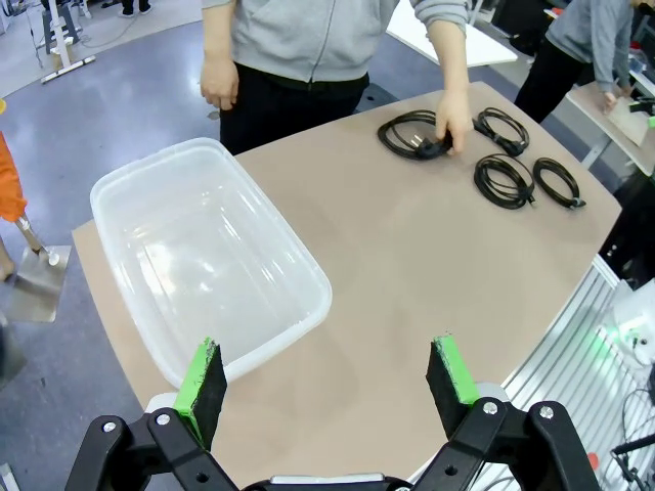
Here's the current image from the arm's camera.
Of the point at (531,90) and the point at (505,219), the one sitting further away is the point at (531,90).
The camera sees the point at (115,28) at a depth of 266 centimetres.
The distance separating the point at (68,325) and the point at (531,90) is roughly 227 centimetres.
